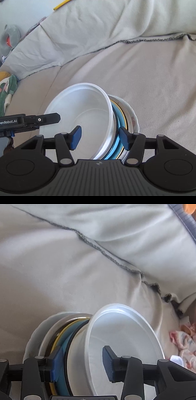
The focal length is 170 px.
in the picture how much farther away the point at (137, 259) is than the point at (154, 351) about 16.5 in
i need the depth for the white plastic bowl @ (125, 336) about 7.7 in
What is the distance between the camera and the point at (193, 292)? about 31.5 in
Tell me how far into the scene the point at (113, 285) sits, measured from the camera. about 18.4 in
If you measured straight from the point at (183, 303) to the white plastic bowl @ (125, 336) with a ruler, what would you get? about 29.4 in
